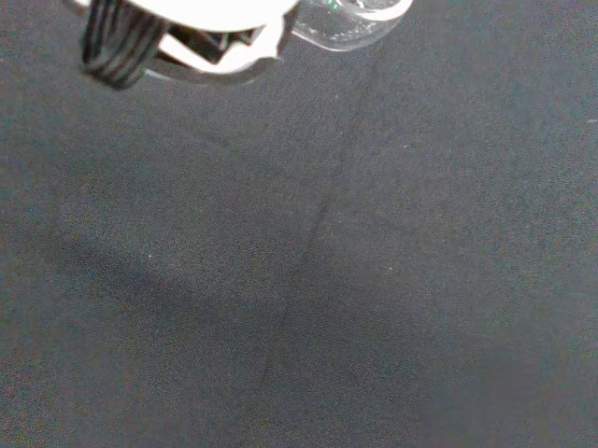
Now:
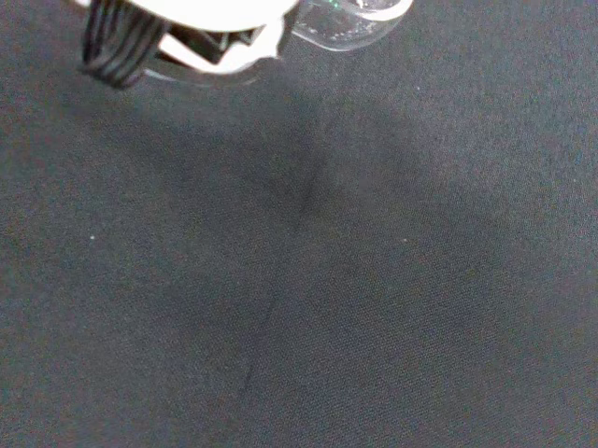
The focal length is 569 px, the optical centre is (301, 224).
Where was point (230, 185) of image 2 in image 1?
[255, 216]
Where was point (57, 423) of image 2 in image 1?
[117, 399]
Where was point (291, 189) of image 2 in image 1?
[303, 221]
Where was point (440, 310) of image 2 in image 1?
[418, 325]
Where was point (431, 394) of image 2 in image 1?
[408, 392]
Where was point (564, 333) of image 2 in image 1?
[517, 349]
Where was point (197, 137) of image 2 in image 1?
[231, 177]
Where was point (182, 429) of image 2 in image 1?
[213, 410]
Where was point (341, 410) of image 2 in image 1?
[336, 401]
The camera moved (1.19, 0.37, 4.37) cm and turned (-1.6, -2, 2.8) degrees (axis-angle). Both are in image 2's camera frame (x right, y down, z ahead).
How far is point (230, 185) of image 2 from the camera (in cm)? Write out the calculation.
In image 1: (255, 216)
Lens distortion: small
With the camera's turn undone = (255, 216) rotated by (1.6, 2, -2.8) degrees = (274, 202)
Disparity in x = 274 - 230 = 44 px
Pixels from centre = 274 - 301 = -27 px
Depth = (focal length * move right - pixels from centre * move ahead) / disparity = (569 * 1.19 - (-27) * 4.37) / 44 = (677.11 - (-117.99)) / 44 = 795.1 / 44 = 18.1 cm
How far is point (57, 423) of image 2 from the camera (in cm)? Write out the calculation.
In image 1: (117, 399)
Lens distortion: small
With the camera's turn undone = (117, 399) rotated by (1.6, 2, -2.8) degrees = (148, 388)
Disparity in x = 148 - 57 = 91 px
Pixels from centre = 148 - 301 = -153 px
Depth = (focal length * move right - pixels from centre * move ahead) / disparity = (569 * 1.19 - (-153) * 4.37) / 91 = (677.11 - (-668.61)) / 91 = 1345.72 / 91 = 14.8 cm
